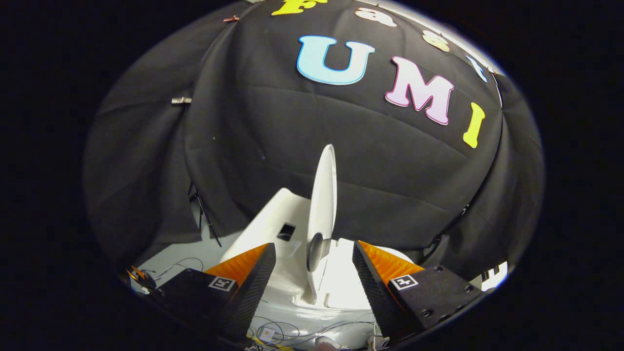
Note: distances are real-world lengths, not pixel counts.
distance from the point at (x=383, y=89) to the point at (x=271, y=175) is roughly 65.7 cm
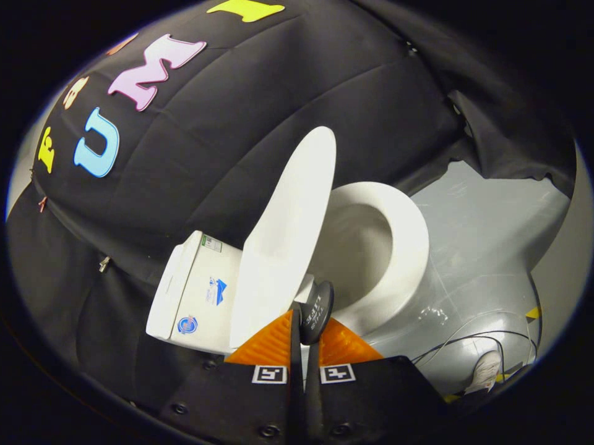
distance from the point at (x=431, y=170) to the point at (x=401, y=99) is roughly 38.5 cm
